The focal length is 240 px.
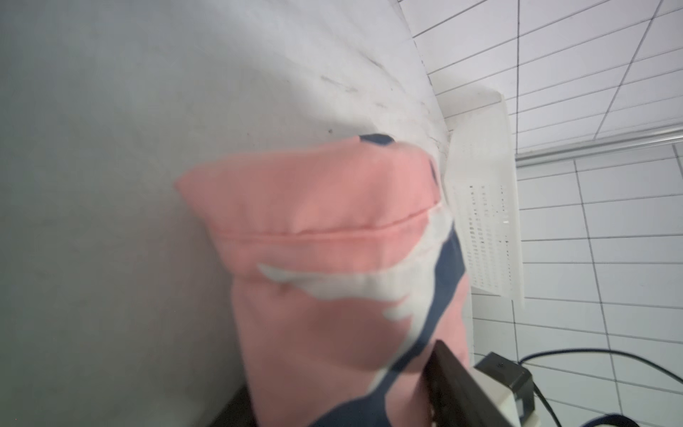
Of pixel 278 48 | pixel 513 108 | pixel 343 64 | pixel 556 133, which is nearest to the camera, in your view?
pixel 278 48

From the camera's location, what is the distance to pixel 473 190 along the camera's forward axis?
15.89 inches

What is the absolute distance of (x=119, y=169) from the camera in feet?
0.21

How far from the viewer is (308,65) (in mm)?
133

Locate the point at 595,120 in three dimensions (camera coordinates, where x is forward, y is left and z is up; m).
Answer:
(0.524, -0.544, 0.193)

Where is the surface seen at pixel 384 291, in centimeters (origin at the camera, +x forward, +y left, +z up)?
(6.2, -0.9, -1.9)

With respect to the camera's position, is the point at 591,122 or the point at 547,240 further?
the point at 547,240

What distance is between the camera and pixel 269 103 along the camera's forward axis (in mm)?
106

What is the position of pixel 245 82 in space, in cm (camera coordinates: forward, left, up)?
(9.7, 4.2, 5.0)

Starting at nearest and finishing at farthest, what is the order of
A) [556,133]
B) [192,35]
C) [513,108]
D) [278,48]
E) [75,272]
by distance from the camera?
[75,272]
[192,35]
[278,48]
[513,108]
[556,133]

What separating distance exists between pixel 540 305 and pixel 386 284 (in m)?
0.72

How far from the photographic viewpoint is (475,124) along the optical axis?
1.513 ft

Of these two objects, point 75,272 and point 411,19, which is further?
point 411,19

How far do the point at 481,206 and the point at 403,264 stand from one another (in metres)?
0.41

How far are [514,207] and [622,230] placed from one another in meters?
0.41

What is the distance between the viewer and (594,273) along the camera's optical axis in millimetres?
548

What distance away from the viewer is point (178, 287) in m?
0.07

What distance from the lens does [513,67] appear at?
0.41m

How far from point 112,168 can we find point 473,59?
0.49 metres

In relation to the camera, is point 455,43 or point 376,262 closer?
point 376,262

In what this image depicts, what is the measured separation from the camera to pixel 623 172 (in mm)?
562

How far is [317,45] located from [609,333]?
764 millimetres

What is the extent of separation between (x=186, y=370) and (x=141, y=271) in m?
0.03
